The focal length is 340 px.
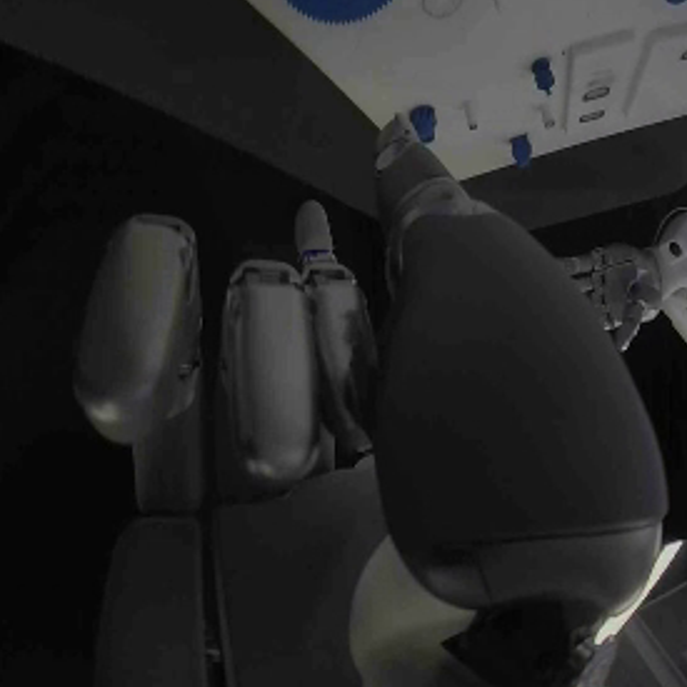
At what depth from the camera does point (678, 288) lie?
0.970 feet

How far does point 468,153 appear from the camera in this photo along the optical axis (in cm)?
30.8

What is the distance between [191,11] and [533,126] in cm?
30.0

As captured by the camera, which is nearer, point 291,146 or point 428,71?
point 428,71

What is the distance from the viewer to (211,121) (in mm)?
224

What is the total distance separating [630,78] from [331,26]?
25.3 cm

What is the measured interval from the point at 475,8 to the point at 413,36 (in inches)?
1.61

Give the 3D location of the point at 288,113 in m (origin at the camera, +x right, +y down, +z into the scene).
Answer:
(-0.046, -0.139, 0.230)

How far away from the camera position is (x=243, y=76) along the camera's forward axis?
0.612ft

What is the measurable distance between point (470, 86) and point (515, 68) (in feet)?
0.120

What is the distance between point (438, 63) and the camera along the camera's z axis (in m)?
0.185

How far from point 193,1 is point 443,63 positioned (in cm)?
16.2

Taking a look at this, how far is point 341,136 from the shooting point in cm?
26.7

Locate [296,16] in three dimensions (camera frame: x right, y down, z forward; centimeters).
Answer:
(-3.0, -13.9, 14.4)

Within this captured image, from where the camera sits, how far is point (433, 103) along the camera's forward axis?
228 mm

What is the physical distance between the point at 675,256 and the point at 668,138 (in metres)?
0.128

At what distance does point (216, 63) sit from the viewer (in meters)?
0.172

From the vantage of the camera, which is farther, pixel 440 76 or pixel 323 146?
pixel 323 146

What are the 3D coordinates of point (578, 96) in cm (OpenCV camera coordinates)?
(19.4, -15.9, 19.8)

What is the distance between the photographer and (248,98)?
0.682 ft

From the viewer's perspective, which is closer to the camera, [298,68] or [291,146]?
[298,68]
